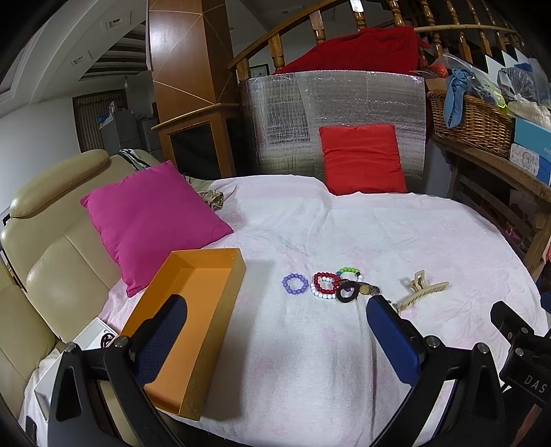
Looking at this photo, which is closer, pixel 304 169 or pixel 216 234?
pixel 216 234

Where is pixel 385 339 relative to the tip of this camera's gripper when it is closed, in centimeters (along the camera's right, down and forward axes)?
(5.4, 1.6, -4.7)

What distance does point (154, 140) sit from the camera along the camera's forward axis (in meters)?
3.86

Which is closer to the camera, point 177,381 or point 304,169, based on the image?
point 177,381

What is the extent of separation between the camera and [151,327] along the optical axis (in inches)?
3.06

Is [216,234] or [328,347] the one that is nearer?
[328,347]

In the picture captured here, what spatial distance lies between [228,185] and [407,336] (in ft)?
2.79

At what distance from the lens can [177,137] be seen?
96.6 centimetres

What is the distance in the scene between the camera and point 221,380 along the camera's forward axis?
0.28 m

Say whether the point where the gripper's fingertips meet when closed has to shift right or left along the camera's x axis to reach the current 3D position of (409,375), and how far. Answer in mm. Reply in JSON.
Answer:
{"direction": "right", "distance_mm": 53}

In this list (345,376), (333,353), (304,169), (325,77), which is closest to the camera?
(345,376)

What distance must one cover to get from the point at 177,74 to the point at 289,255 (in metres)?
1.06

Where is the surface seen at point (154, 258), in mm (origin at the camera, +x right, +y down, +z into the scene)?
(-326, 59, 504)

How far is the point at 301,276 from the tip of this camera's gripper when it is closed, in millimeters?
336

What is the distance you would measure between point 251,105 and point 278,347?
3.740ft

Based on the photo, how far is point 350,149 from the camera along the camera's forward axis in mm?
924

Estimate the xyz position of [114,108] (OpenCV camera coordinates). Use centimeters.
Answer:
(-314.6, -251.7, 265.3)

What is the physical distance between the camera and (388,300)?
35.2 cm

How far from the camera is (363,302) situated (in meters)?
0.37

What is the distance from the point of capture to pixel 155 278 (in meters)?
0.42

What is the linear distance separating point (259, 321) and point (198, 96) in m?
1.03

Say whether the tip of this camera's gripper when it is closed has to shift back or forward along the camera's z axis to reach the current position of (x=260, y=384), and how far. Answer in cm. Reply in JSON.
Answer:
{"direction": "forward", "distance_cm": 14.0}

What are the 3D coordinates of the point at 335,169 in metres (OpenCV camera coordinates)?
(0.284, -0.316, 0.930)

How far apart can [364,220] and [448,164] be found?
913mm

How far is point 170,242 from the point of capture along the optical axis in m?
0.54

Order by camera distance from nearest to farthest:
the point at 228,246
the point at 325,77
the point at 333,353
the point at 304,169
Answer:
the point at 333,353 → the point at 228,246 → the point at 325,77 → the point at 304,169

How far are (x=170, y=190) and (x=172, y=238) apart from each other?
0.17 meters
